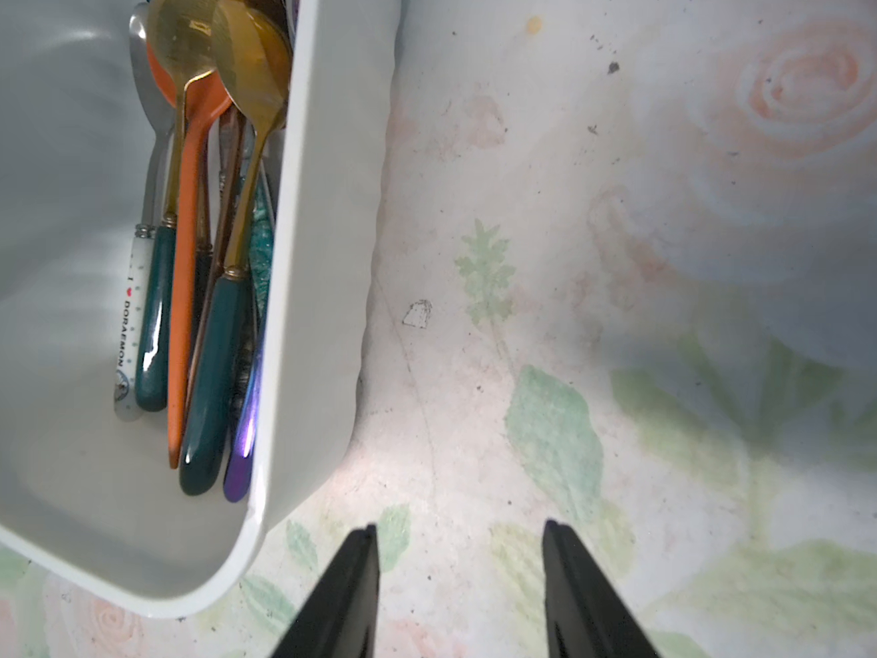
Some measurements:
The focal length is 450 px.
<question>gripper pushed 4 cm where it points... still short of the white storage box @ [58, 476]? Reply YES or NO.</question>
<answer>YES</answer>
